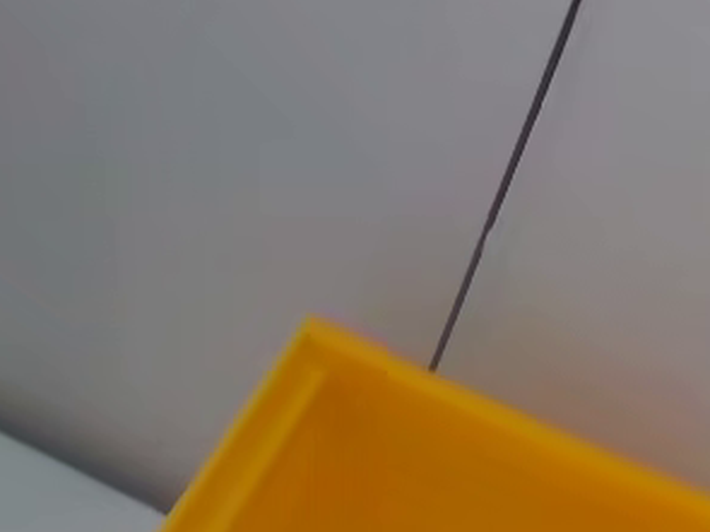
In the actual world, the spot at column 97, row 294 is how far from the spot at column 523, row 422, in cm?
14.6 cm
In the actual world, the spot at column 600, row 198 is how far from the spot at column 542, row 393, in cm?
6.0 cm
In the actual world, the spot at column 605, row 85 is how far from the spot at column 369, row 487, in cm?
10.7 cm
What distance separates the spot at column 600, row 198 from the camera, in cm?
34.4 cm
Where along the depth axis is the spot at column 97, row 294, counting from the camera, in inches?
16.4 in
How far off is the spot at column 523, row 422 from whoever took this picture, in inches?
12.9 in
